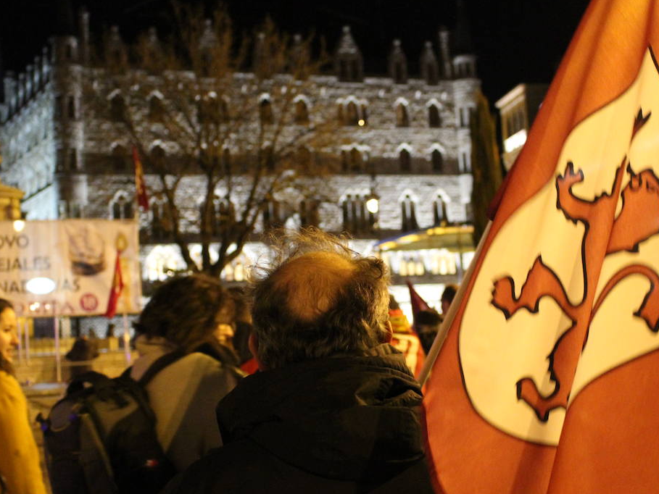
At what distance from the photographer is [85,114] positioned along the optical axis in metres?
34.4

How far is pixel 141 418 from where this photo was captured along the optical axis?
118 inches

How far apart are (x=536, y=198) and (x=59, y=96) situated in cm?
5692

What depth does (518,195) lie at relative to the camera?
5.25ft

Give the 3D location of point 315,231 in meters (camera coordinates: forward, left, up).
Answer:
(2.21, 0.03, 0.03)

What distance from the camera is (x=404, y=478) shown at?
1.77m

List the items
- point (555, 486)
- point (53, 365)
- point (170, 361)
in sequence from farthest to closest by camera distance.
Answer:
1. point (53, 365)
2. point (170, 361)
3. point (555, 486)

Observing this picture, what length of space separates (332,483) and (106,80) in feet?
99.0

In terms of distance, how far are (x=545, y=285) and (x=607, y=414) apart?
25 cm

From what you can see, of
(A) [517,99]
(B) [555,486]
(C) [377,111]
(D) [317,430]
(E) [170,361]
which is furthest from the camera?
(C) [377,111]

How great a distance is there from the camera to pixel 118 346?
30.8m

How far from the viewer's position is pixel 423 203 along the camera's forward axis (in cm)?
6328

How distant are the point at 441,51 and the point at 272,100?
135 ft

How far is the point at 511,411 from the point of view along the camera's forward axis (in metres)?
1.53

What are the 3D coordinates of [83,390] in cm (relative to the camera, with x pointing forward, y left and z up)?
(311, 74, -43)

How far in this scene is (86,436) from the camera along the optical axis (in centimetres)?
293

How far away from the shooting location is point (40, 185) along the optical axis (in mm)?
58826

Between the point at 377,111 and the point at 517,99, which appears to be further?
the point at 377,111

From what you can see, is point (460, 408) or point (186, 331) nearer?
point (460, 408)

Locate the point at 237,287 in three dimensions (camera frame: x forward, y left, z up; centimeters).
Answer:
(584, 52, -23)

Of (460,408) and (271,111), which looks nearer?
(460,408)

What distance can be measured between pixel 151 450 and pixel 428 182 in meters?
61.0

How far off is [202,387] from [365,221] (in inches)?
2202
